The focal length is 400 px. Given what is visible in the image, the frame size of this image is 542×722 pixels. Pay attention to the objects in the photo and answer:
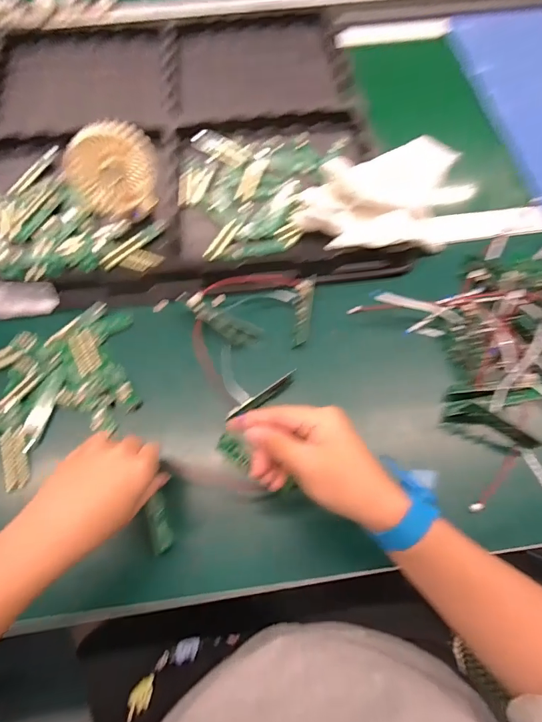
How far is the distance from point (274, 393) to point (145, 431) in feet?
0.45

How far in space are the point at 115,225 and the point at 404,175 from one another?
0.36 meters

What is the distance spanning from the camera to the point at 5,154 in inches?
21.90

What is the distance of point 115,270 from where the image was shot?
18.87 inches

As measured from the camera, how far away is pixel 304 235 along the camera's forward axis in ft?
1.63

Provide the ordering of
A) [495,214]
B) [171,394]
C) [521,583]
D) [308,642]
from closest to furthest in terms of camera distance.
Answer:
[521,583] < [308,642] < [171,394] < [495,214]

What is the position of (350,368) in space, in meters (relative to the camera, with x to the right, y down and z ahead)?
(0.088, 0.009, 0.447)

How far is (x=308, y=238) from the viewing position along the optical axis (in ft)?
1.62

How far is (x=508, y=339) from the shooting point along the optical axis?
40.4cm

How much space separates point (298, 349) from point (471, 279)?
227 mm

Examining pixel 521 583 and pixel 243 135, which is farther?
pixel 243 135

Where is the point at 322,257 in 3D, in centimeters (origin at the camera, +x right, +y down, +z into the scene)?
(5.8, -11.8, 46.0)

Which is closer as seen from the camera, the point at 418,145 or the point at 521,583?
the point at 521,583

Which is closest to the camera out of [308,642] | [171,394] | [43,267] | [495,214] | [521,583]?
[521,583]

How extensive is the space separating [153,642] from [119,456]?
0.951 feet

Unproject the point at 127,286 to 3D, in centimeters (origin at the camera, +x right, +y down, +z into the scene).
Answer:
(-16.2, -8.4, 45.5)

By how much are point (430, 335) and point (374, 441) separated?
0.448ft

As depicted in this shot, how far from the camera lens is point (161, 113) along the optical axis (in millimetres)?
595

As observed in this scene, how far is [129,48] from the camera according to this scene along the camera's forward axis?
67.6cm

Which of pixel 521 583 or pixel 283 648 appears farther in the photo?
pixel 283 648

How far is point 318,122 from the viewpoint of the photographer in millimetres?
579

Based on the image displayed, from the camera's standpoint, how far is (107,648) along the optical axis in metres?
0.46

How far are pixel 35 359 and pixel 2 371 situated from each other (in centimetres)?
3.8
